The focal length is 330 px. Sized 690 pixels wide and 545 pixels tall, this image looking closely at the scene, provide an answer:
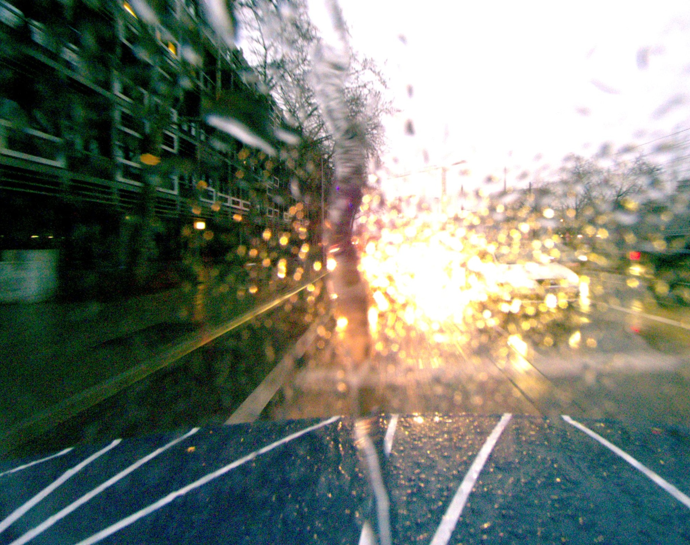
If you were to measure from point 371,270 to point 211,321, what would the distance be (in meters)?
5.22

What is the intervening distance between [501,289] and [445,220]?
45583mm

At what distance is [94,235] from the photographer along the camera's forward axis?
23.8m

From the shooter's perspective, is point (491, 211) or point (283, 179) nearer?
point (491, 211)

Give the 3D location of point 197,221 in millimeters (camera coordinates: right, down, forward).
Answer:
(-10799, -3958, 27107)

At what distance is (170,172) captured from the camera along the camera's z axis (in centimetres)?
2306

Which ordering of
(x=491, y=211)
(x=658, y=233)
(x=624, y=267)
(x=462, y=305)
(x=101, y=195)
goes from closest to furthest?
1. (x=462, y=305)
2. (x=624, y=267)
3. (x=101, y=195)
4. (x=491, y=211)
5. (x=658, y=233)

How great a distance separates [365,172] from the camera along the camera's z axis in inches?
1282

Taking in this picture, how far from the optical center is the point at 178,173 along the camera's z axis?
2188 centimetres

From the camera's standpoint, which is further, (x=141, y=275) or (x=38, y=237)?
(x=38, y=237)

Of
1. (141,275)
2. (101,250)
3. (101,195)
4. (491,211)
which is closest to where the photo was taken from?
(141,275)

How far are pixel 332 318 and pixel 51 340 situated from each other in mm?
4801

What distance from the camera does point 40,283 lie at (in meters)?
9.71

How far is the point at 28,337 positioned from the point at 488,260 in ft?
30.9

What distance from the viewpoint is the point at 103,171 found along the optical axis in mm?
17724

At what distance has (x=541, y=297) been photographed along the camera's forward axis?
22.6 ft

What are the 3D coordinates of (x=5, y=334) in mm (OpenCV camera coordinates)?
(-5923, 1046, 7094)

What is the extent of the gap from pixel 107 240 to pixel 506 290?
23550mm

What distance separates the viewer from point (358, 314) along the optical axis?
23.7 feet

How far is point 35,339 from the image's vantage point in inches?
260

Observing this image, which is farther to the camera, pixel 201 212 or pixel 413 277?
pixel 201 212

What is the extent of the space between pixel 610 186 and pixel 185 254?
7532 centimetres

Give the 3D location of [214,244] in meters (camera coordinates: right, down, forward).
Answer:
(-12.20, -2.89, 34.60)
